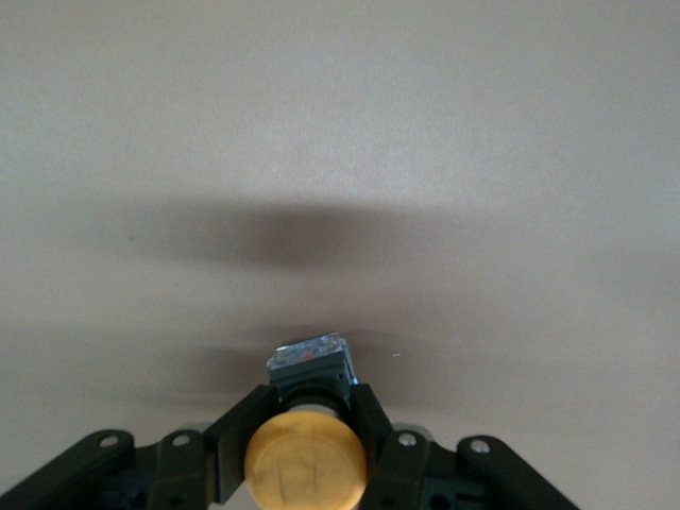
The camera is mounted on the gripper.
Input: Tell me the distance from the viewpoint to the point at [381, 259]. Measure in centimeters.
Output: 20.6 centimeters
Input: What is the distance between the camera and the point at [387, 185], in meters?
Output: 0.201 meters
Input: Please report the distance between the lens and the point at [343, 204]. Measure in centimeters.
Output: 20.2 centimeters
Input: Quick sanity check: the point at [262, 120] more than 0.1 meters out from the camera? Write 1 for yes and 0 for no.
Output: 1
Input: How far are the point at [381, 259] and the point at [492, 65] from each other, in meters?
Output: 0.107 meters
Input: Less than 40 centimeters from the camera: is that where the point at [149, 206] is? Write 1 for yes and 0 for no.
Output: 1
